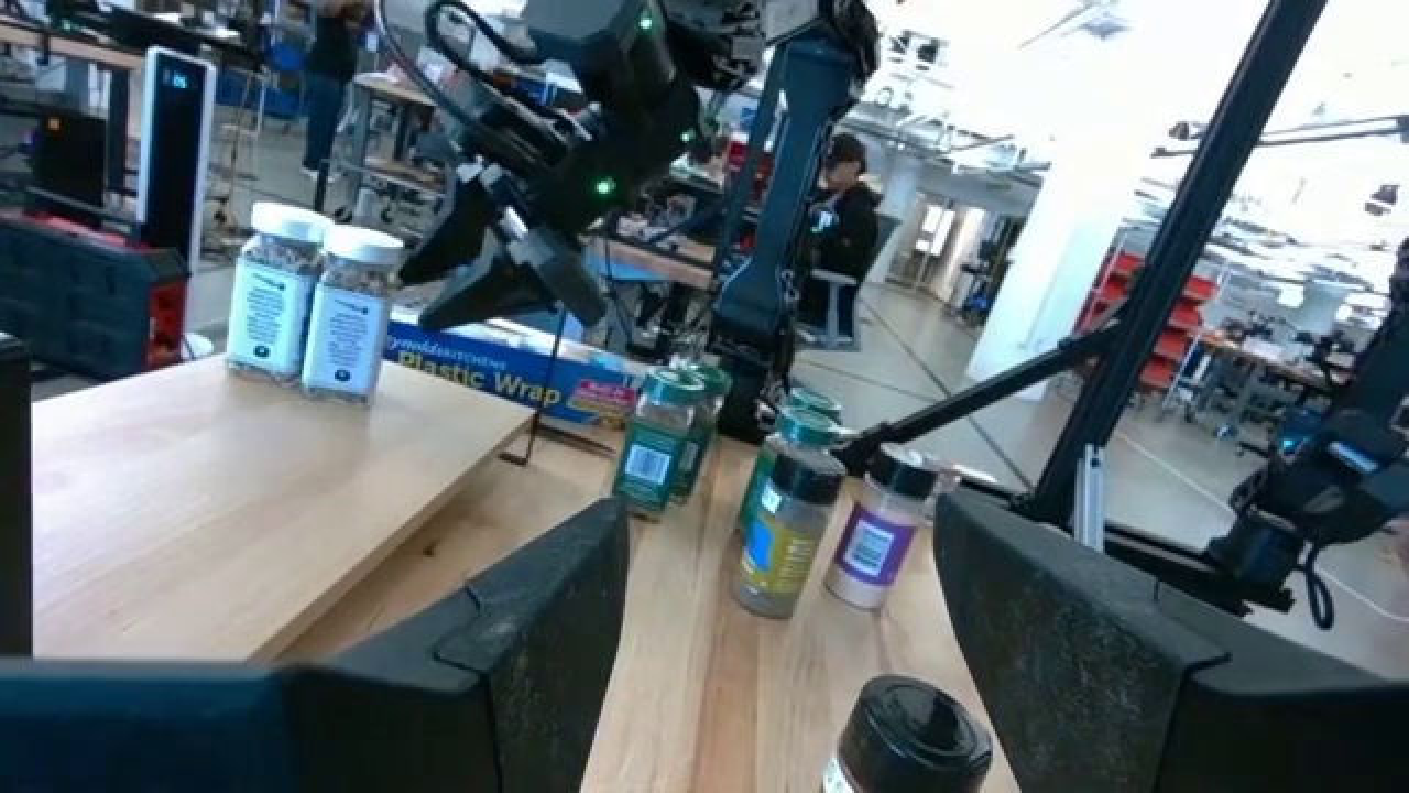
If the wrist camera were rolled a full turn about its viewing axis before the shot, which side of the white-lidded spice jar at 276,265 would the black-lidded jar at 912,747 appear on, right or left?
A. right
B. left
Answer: A.
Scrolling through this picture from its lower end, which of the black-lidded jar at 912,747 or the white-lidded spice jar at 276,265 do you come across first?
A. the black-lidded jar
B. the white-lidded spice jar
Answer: A.
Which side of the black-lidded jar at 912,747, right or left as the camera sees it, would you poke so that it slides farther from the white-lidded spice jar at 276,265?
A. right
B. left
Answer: B.
